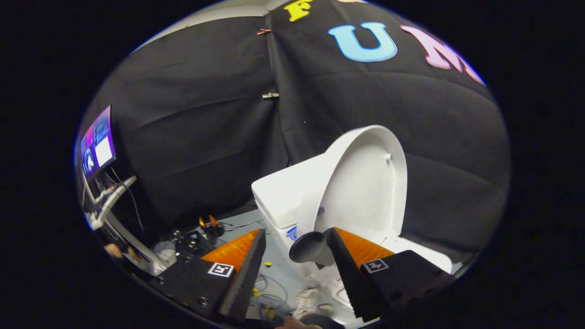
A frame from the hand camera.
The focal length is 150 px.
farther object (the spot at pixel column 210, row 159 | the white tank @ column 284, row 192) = The spot at pixel column 210, row 159
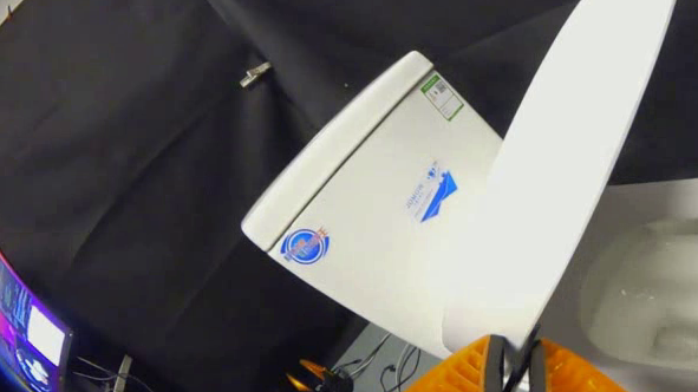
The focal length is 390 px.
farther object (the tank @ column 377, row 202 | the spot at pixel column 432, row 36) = The spot at pixel column 432, row 36
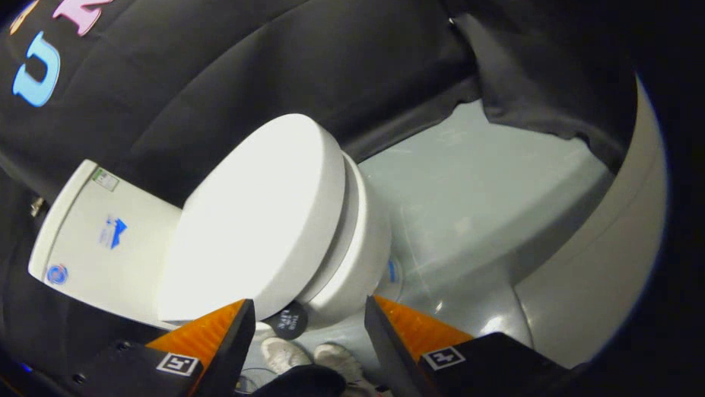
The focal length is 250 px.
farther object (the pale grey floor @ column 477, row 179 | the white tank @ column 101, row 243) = The pale grey floor
